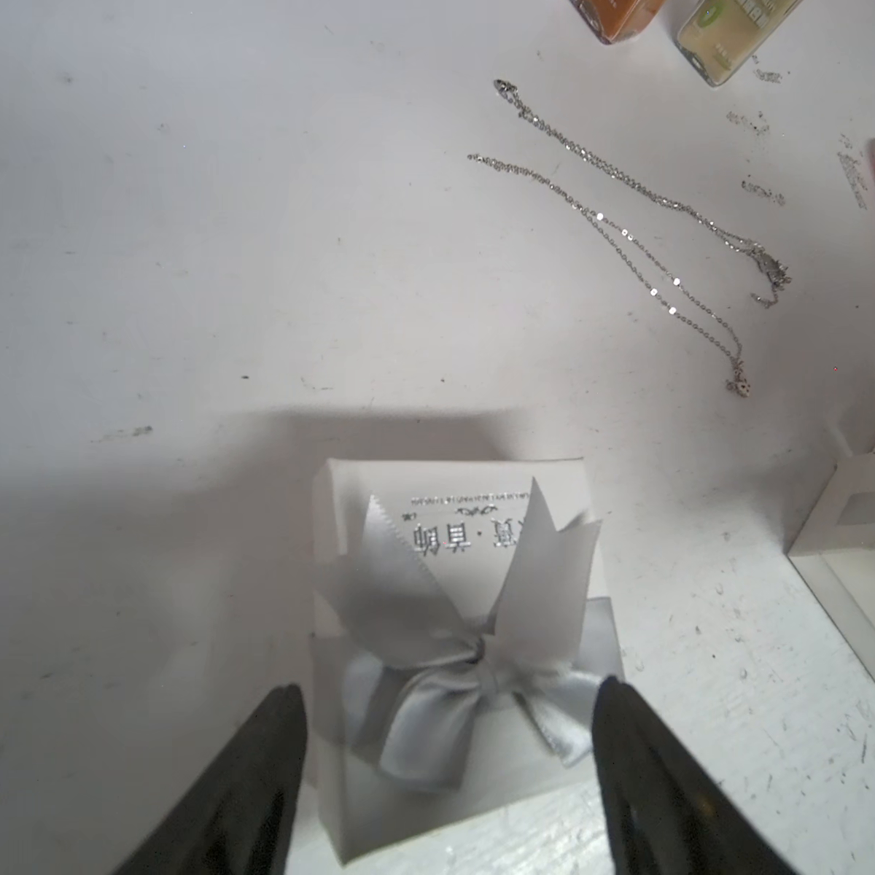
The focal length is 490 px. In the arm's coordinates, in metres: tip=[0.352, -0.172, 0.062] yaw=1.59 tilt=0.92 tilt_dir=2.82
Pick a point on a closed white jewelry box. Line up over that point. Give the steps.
Closed white jewelry box: pixel (456, 516)
Going straight down, the gripper lands at: (434, 701)
Error right in the picture ≈ 0.007 m
Error up in the picture ≈ 0.037 m
Picture right, in the arm's axes = (cos(yaw), sin(yaw)) = (cos(1.59), sin(1.59)) = (-0.019, 1.000)
Picture up, in the arm's axes = (-sin(yaw), cos(yaw)) = (-1.000, -0.019)
Move = error right × picture right + error up × picture up = 0.007 × (-0.019, 1.000) + 0.037 × (-1.000, -0.019) = (-0.037, 0.006) m
Goal = tip + move = (0.352, -0.172) + (-0.037, 0.006) = (0.315, -0.166) m
Length of the move = √((-0.037)² + 0.006²) = 0.037 m
Lined up already (within 0.02 m)? 0.037 ≥ 0.02, so no
